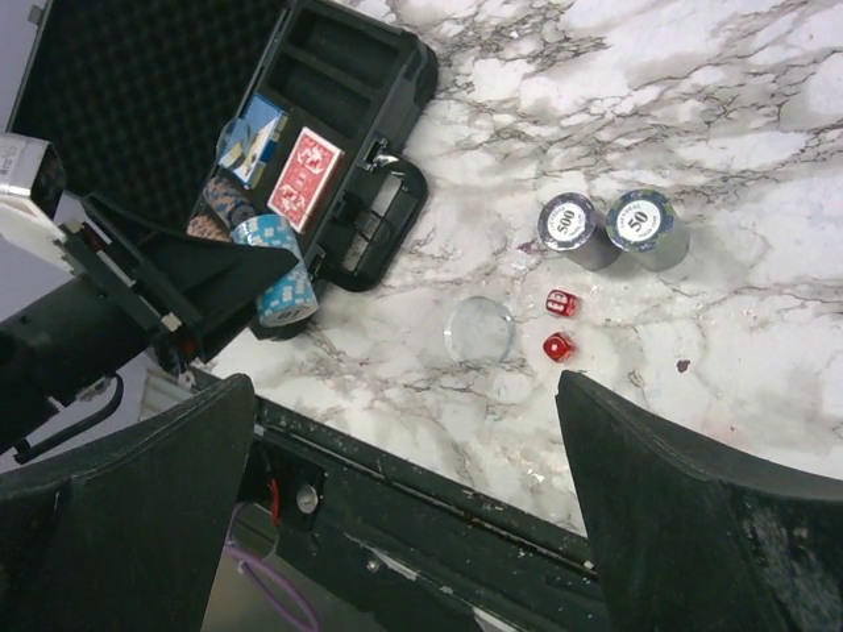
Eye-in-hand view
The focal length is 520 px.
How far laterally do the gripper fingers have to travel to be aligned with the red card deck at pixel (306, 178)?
Left: 4.3 inches.

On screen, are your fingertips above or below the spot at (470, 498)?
Above.

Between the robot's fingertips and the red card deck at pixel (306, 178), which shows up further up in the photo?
The red card deck at pixel (306, 178).

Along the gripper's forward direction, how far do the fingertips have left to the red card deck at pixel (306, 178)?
14.0 inches.

